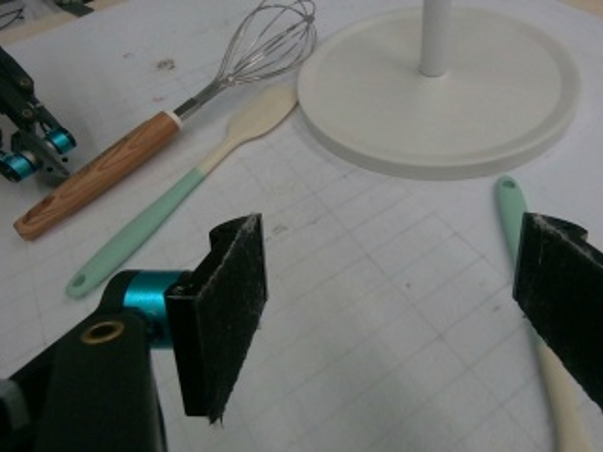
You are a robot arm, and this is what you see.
Prompt: With the photo rotated by one half turn, is the handle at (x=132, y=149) to the left or right of the wood-handled whisk?
(A) left (B) right
Response: B

Prompt: If objects in the photo were listed from top to bottom, which of the wood-handled whisk or the handle would come earlier?
(A) the wood-handled whisk (B) the handle
Response: A

Prompt: In an upside-down mirrored copy of this picture, flipped only top to bottom, which half holds the handle: left or right?
(A) right (B) left
Response: B

